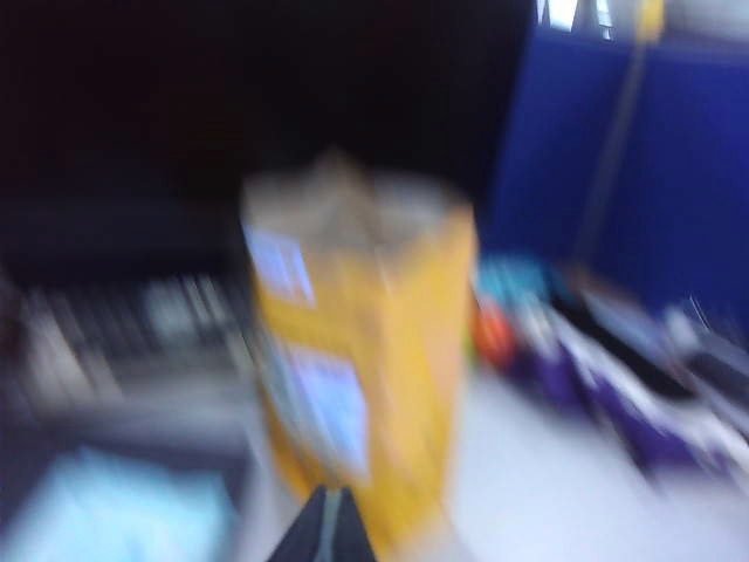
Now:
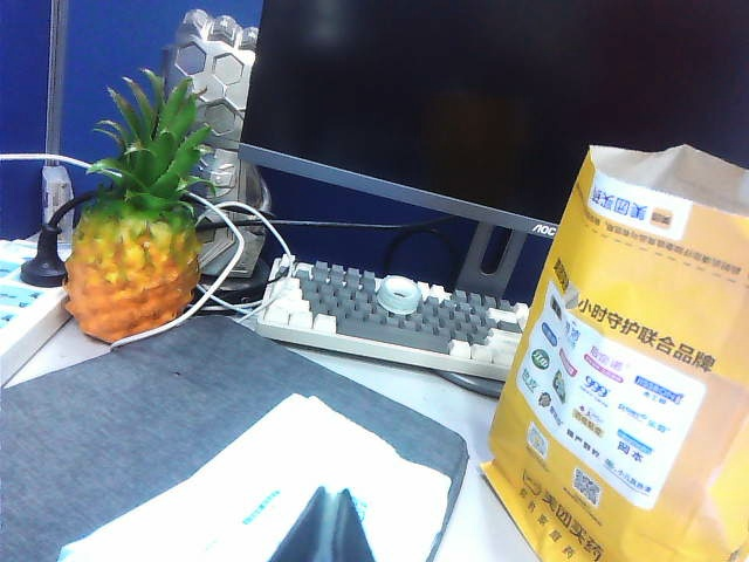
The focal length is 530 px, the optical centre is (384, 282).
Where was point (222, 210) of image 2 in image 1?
out of view
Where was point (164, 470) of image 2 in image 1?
out of view
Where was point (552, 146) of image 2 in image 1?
[267, 157]
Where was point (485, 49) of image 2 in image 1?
[174, 86]
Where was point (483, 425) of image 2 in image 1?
hidden
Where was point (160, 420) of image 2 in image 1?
out of view
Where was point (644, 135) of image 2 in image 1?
[341, 132]
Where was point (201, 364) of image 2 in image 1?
out of view
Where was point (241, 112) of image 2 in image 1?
out of view
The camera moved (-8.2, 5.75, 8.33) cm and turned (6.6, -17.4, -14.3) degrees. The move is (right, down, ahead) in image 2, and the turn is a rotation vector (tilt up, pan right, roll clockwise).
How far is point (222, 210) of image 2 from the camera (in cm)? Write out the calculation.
In image 1: out of view, so can't triangulate
Depth by eye ≈ 51.9 cm
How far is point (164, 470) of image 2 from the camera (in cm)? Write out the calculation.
In image 1: out of view, so can't triangulate
Depth by eye ≈ 32.0 cm
